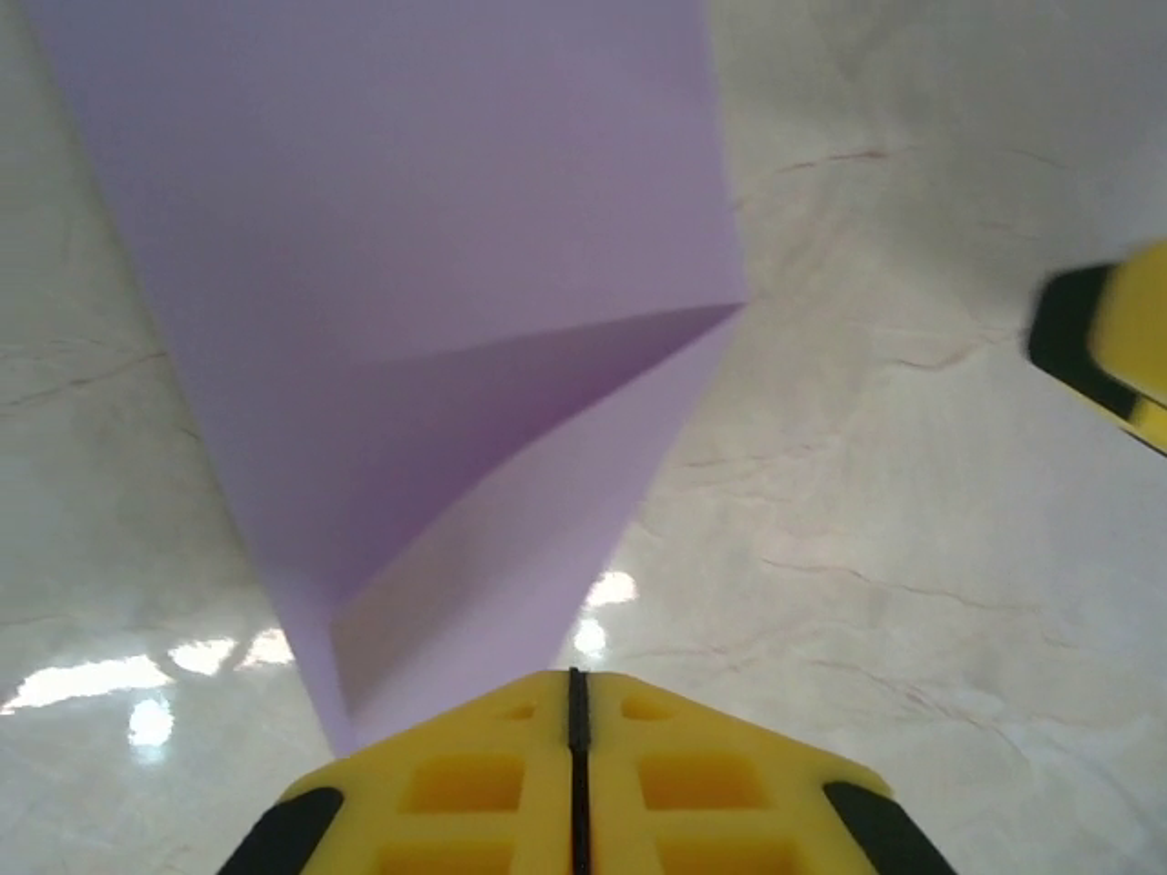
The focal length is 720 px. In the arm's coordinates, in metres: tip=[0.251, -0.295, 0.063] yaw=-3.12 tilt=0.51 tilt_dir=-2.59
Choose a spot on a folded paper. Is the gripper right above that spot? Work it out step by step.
Folded paper: at (440, 310)
Where the gripper would land: (471, 585)
Error right in the picture ≈ -0.004 m
Error up in the picture ≈ 0.050 m
Picture right, in the arm's axes = (cos(yaw), sin(yaw)) = (cos(-3.12), sin(-3.12)) = (-1.000, -0.022)
Picture up, in the arm's axes = (-sin(yaw), cos(yaw)) = (0.022, -1.000)
Move = error right * picture right + error up * picture up = -0.004 * (-1.000, -0.022) + 0.050 * (0.022, -1.000) = (0.005, -0.050) m
New position = tip + move = (0.251, -0.295) + (0.005, -0.050) = (0.256, -0.345) m
Distance to move = sqrt(0.005^2 + (-0.050)^2) = 0.050 m
Lined up (within 0.02 m)? 0.050 >= 0.02, so no
